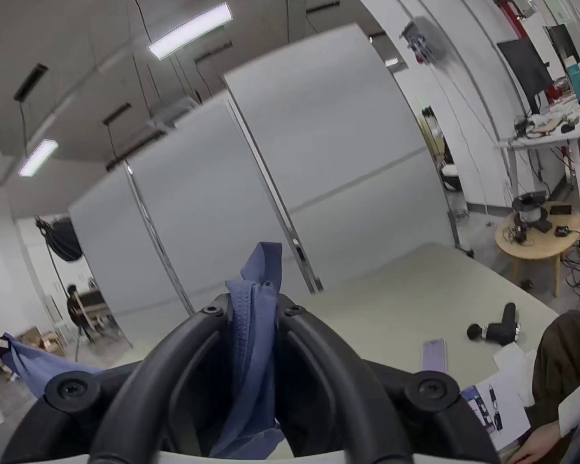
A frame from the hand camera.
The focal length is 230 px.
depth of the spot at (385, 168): 61.2 inches.
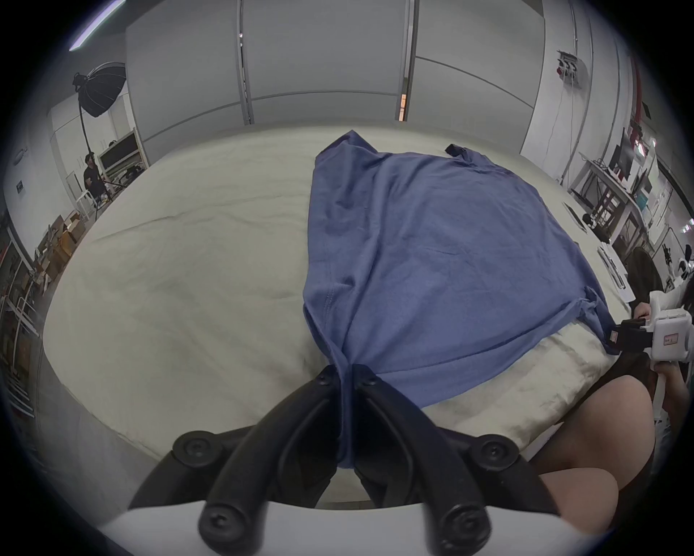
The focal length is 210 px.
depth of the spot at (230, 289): 7.6 inches.
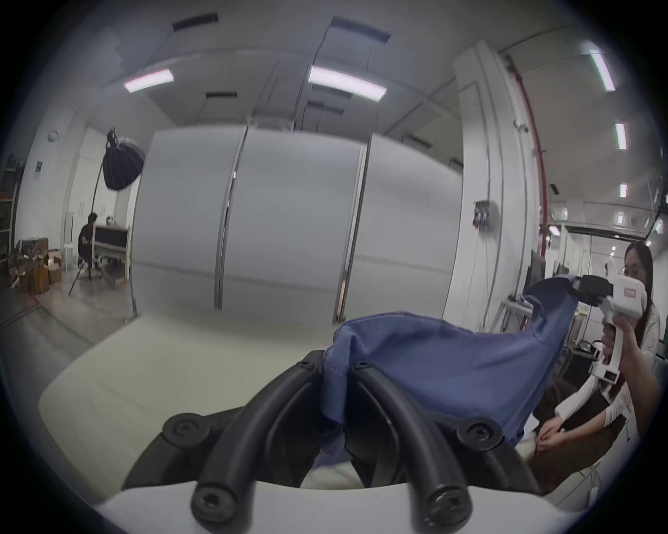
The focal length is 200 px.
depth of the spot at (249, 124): 134.5 inches.
